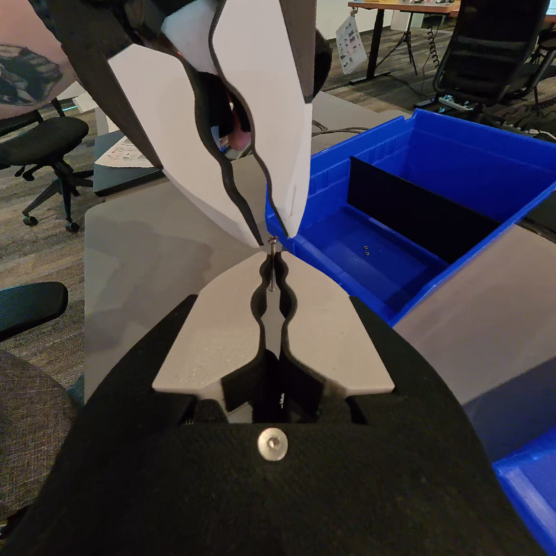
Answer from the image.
**What's the depth of the spot at pixel (44,473) in this frame?**
About 8.3in.

**Estimate the camera's range to the spot at pixel (45,243).**
About 61.8in.

**what depth is the spot at pixel (187,130) at**
About 3.9in.

